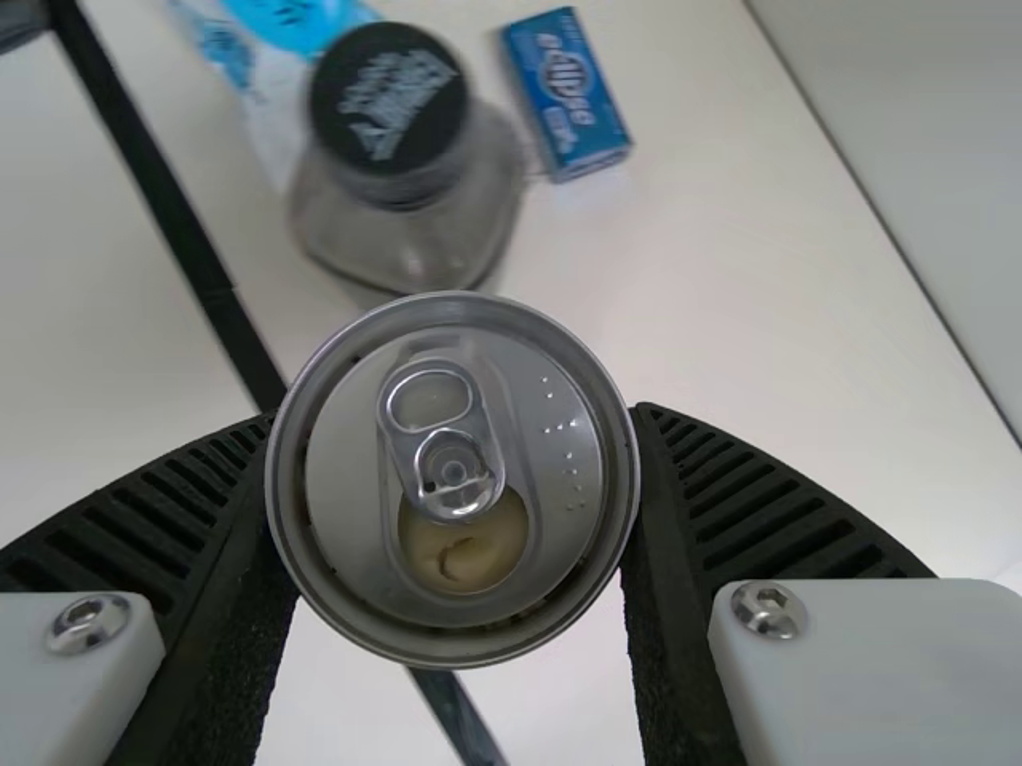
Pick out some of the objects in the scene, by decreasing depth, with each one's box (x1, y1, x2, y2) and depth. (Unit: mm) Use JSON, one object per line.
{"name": "blue and white plastic package", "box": [500, 6, 632, 182], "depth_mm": 300}
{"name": "blue and white plastic package", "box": [166, 0, 378, 195], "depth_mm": 250}
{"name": "glass jar with black lid", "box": [289, 22, 525, 294], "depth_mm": 144}

